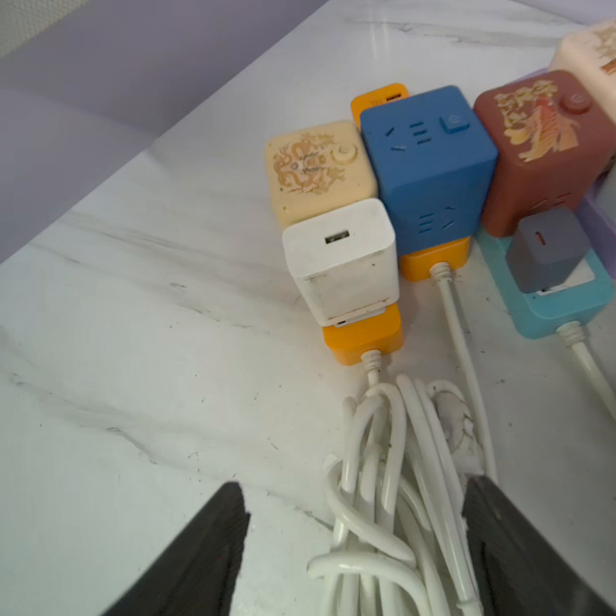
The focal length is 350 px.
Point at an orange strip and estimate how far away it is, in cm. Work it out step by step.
Position in the image: (363, 335)
Endpoints: (330, 349), (401, 325)
Span in pixels = sqrt((401 - 330)^2 + (349 - 325)^2) = 75 px
Real span: about 4.5 cm
Distance from the camera = focal length * real span / span in pixels = 350 * 4.5 / 75 = 21.0 cm
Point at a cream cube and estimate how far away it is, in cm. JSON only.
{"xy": [319, 171], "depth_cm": 18.2}
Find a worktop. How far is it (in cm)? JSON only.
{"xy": [106, 372], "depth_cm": 25.9}
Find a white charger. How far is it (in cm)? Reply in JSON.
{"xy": [341, 261], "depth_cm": 15.9}
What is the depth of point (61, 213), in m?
0.347
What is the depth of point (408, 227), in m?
0.196
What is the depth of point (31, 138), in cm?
31.7
